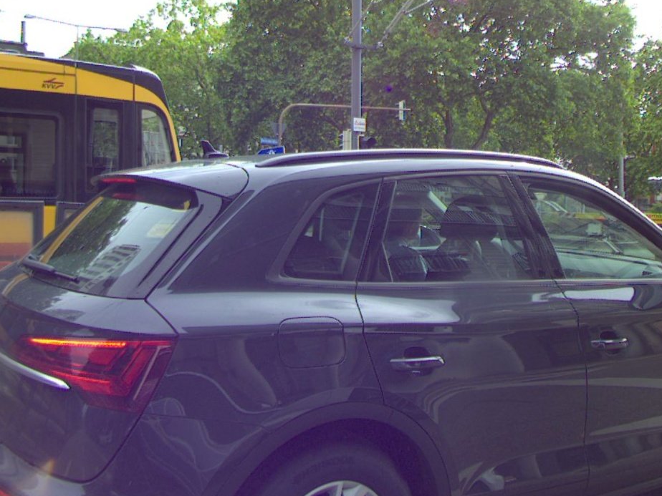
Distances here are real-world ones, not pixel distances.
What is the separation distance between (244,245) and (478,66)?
122 feet

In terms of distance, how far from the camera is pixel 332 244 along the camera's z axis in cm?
238

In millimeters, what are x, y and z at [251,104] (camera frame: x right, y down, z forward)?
(-5905, -10231, 51286)

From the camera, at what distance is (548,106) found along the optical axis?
36918 millimetres

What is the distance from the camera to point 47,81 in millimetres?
9873

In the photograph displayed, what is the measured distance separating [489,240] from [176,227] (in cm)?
134

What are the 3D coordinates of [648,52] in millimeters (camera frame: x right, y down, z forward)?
(34312, -20442, 77298)

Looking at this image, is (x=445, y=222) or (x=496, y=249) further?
(x=445, y=222)

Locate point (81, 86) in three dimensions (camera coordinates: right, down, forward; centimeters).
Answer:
(-373, -231, 1020)

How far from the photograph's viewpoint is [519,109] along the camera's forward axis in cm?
4308

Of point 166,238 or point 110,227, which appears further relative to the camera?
point 110,227

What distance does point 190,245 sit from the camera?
2.12 metres

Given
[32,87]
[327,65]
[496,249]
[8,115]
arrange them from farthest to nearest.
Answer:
[327,65]
[8,115]
[32,87]
[496,249]

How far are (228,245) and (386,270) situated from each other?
1646mm

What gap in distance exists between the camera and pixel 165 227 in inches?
84.7

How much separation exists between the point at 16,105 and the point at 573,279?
352 inches

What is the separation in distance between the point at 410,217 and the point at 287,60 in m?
43.9

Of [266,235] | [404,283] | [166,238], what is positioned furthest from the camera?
[404,283]

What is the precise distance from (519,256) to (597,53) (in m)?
44.5

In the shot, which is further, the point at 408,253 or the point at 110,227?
the point at 408,253

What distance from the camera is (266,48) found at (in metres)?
45.0

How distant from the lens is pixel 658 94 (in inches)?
3000

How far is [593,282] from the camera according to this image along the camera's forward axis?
293 centimetres
